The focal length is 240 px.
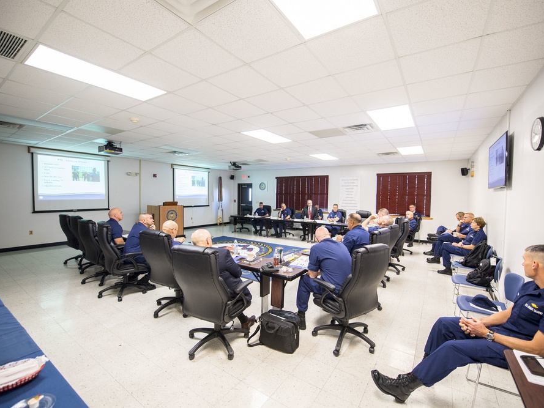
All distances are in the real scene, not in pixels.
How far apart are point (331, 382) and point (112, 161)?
9.03m

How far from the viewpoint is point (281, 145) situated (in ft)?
19.0

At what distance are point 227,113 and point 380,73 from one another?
2.20 m

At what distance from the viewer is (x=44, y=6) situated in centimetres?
166

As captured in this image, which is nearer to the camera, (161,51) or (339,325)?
(161,51)

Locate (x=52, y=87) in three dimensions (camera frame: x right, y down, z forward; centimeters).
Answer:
(-256, -137, 292)

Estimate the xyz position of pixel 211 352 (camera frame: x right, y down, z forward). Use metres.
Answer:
(-0.61, 1.51, 2.46)

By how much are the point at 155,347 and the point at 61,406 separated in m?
1.46

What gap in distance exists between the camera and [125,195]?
8627 mm

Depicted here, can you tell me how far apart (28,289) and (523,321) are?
6.08 metres

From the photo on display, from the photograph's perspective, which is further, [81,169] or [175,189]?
[175,189]

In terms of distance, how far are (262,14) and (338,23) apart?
54 centimetres

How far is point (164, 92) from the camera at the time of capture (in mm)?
2951

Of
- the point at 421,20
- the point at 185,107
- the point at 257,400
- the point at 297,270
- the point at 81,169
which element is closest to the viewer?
the point at 421,20

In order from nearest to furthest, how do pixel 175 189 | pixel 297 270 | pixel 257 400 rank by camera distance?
pixel 257 400 < pixel 297 270 < pixel 175 189

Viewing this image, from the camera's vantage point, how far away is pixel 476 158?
5773 millimetres

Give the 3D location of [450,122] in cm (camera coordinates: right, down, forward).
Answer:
(284, -131, 365)

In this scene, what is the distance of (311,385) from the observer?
198 centimetres

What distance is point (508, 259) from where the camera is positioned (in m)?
2.94

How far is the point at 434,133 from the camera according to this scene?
4312mm

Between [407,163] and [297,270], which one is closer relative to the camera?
[297,270]

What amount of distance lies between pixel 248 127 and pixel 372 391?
403 cm

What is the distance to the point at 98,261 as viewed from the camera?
406cm
